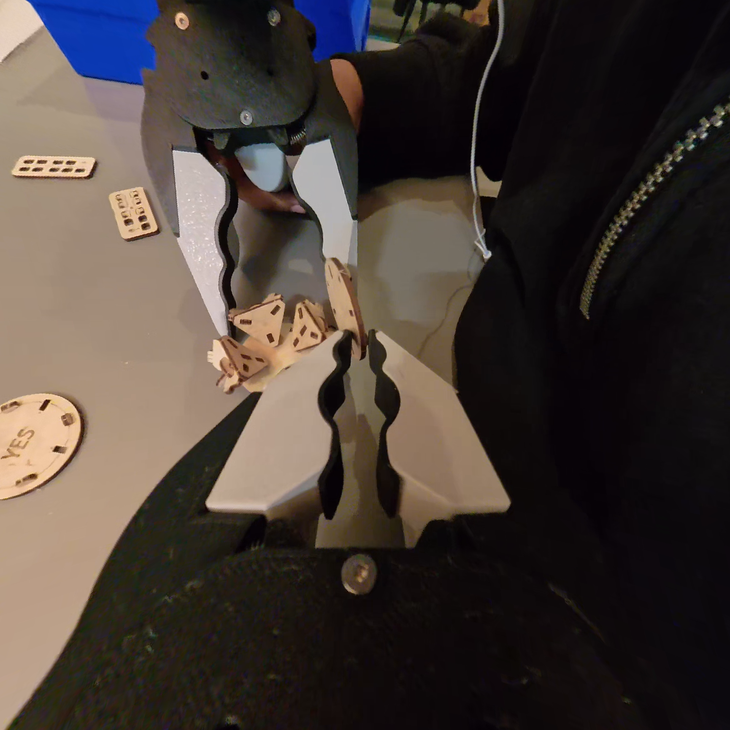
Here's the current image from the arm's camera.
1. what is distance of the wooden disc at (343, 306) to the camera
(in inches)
I'd estimate 5.9 inches.
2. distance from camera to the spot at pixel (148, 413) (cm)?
It's roughly 17.0 centimetres from the lens.
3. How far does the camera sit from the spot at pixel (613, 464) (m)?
Depth: 0.126 metres.
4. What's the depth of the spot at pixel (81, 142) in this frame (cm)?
Maybe 26.6 centimetres.
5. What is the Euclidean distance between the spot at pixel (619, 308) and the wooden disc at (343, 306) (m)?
The distance is about 0.117 metres.
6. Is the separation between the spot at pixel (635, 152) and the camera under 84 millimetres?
No
